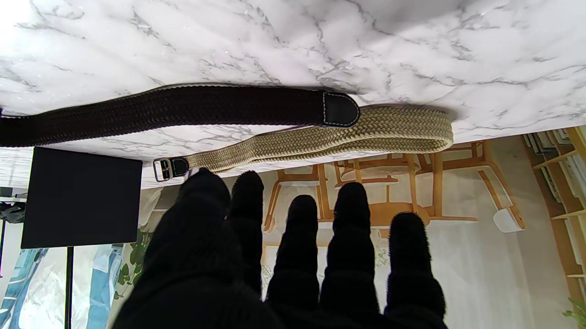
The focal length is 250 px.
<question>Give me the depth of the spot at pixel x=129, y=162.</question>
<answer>44.1cm</answer>
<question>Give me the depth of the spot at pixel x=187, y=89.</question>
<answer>20.5cm</answer>
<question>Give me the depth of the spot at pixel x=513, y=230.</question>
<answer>51.2cm</answer>
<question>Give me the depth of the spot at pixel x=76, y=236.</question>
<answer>37.6cm</answer>
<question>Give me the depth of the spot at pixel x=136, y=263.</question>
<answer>96.4cm</answer>
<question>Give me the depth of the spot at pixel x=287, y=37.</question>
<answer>15.4cm</answer>
